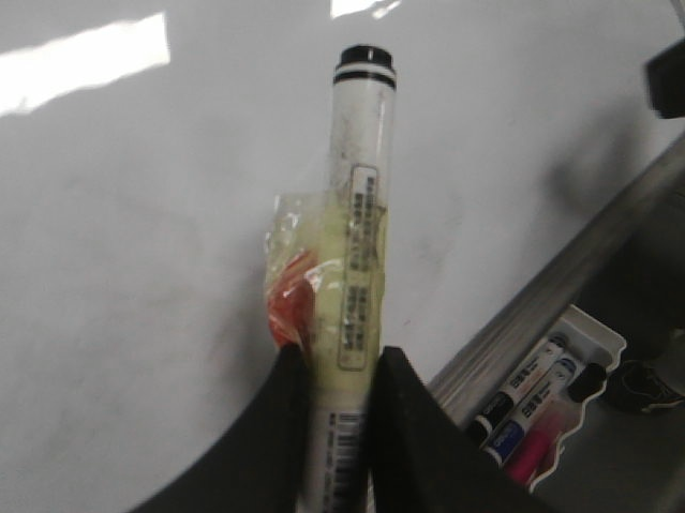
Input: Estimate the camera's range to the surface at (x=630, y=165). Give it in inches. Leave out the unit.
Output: 12.2
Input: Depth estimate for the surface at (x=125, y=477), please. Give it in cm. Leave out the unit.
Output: 13.5
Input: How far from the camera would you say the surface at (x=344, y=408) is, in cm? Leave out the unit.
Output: 11.4
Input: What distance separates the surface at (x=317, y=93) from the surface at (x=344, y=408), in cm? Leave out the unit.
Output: 12.0
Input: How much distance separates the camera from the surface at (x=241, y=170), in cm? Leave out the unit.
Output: 16.8
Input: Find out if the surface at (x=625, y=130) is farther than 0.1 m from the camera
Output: yes
